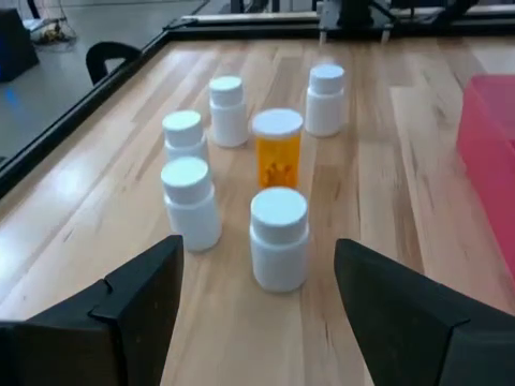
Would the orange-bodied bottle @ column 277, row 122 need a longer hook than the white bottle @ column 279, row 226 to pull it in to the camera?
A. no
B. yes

B. yes

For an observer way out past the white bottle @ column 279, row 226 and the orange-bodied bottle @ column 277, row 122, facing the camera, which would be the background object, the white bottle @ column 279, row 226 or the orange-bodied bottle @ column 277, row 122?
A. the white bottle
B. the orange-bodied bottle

A. the white bottle

